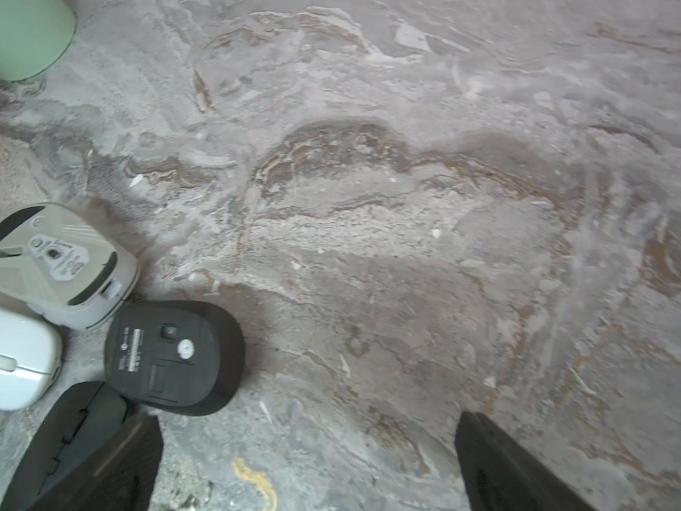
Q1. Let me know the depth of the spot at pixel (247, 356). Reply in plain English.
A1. The spot at pixel (247, 356) appears at a camera distance of 8.2 in.

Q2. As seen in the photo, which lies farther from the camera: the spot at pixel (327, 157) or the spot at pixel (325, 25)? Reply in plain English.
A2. Of the spot at pixel (327, 157) and the spot at pixel (325, 25), the one sitting further away is the spot at pixel (325, 25).

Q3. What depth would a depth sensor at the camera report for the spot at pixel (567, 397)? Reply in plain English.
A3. The camera's distance to the spot at pixel (567, 397) comes out to 7.5 in.

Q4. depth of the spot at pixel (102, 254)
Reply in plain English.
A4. The depth of the spot at pixel (102, 254) is 8.1 in.

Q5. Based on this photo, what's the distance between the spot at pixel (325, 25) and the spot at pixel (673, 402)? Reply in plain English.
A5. The straight-line distance between the spot at pixel (325, 25) and the spot at pixel (673, 402) is 13.2 in.

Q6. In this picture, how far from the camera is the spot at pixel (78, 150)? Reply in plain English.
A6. The z-distance from the camera to the spot at pixel (78, 150) is 10.8 in.

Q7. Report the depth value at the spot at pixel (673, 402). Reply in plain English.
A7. The spot at pixel (673, 402) lies at roughly 7.3 in from the camera.

